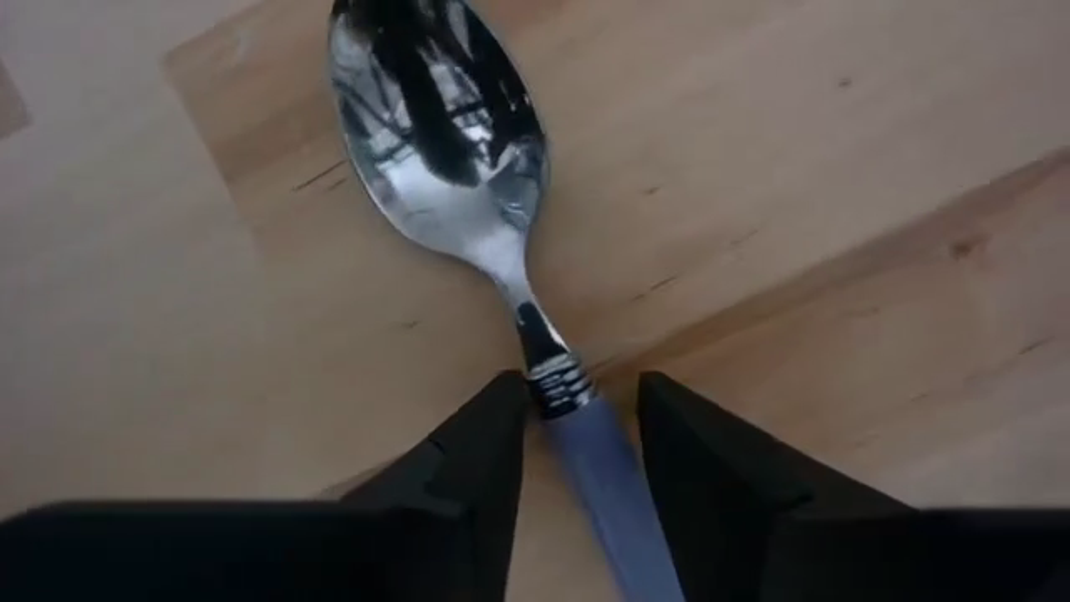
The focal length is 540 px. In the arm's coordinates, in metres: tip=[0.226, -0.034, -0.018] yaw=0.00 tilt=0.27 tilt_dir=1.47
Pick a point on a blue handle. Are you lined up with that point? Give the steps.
Blue handle: pixel (589, 437)
Going straight down, the gripper lands at: (588, 400)
Offset right in the picture ≈ -0.002 m
Offset up in the picture ≈ -0.004 m
Picture right, in the arm's axes = (cos(yaw), sin(yaw)) = (cos(0.00), sin(0.00)) = (1.000, 0.000)
Picture up, in the arm's axes = (-sin(yaw), cos(yaw)) = (0.000, 1.000)
Move = offset right × picture right + offset up × picture up = -0.002 × (1.000, 0.000) + (-0.004) × (0.000, 1.000) = (-0.002, -0.004) m
Goal = tip + move = (0.226, -0.034) + (-0.002, -0.004) = (0.224, -0.038) m
Length of the move = √((-0.002)² + (-0.004)²) = 0.004 m
Lined up (within 0.02 m)? 0.004 < 0.02, so yes
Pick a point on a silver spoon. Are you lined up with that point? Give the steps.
Silver spoon: pixel (443, 136)
Going straight down, the gripper lands at: (588, 400)
Offset right in the picture ≈ -0.026 m
Offset up in the picture ≈ 0.049 m
Picture right, in the arm's axes = (cos(yaw), sin(yaw)) = (cos(0.00), sin(0.00)) = (1.000, 0.000)
Picture up, in the arm's axes = (-sin(yaw), cos(yaw)) = (0.000, 1.000)
Move = offset right × picture right + offset up × picture up = -0.026 × (1.000, 0.000) + 0.049 × (0.000, 1.000) = (-0.026, 0.049) m
Goal = tip + move = (0.226, -0.034) + (-0.026, 0.049) = (0.200, 0.015) m
Length of the move = √((-0.026)² + 0.049²) = 0.055 m
Lined up (within 0.02 m)? 0.055 ≥ 0.02, so no
